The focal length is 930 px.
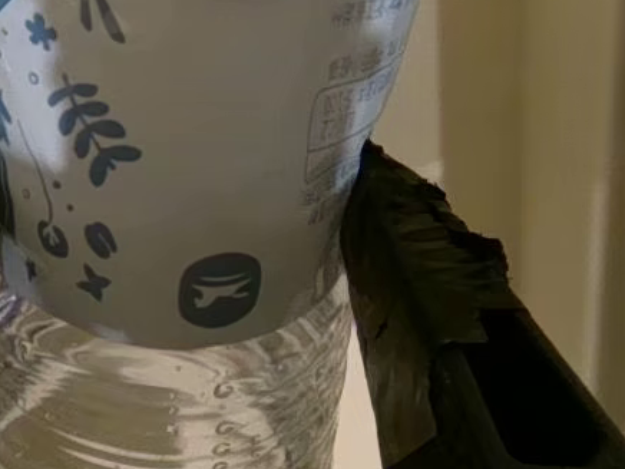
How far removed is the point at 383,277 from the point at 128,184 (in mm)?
32

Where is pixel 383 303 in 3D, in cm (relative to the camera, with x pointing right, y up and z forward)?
(0.8, -0.8, 11.3)

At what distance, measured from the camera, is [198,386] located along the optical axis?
12.4 centimetres

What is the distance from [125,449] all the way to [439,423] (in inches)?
1.98

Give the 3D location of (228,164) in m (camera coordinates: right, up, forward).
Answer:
(-0.010, 0.008, 0.106)

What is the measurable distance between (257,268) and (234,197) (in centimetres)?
1.2

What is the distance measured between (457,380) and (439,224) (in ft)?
0.096

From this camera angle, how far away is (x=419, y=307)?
0.336ft

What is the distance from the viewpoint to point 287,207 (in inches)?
4.51

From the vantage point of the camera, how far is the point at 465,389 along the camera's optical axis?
9.1 cm

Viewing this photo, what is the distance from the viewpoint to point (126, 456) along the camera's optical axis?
12.7 centimetres

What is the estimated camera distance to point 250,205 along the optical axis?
11.1cm

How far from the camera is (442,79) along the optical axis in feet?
0.780

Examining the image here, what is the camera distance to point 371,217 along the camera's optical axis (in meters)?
0.121

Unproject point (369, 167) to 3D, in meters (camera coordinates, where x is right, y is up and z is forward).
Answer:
(0.007, 0.009, 0.127)

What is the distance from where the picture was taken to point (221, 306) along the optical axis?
0.118m

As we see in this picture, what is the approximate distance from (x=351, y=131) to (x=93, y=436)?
5.4cm
